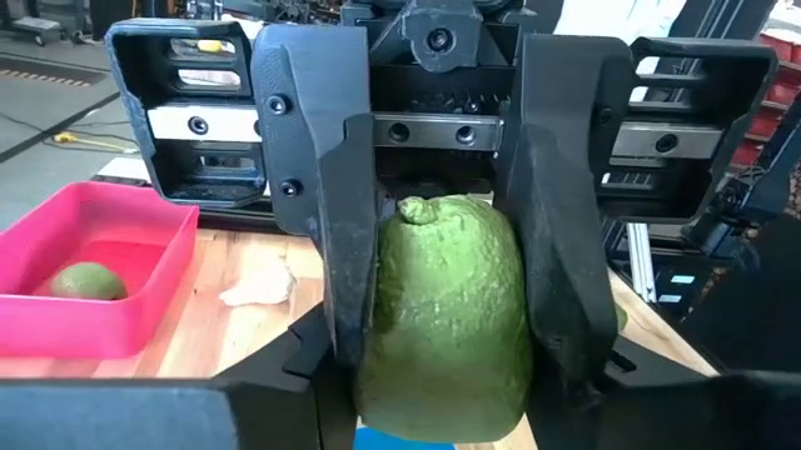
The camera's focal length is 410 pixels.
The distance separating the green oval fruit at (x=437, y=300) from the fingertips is 3.3 cm.
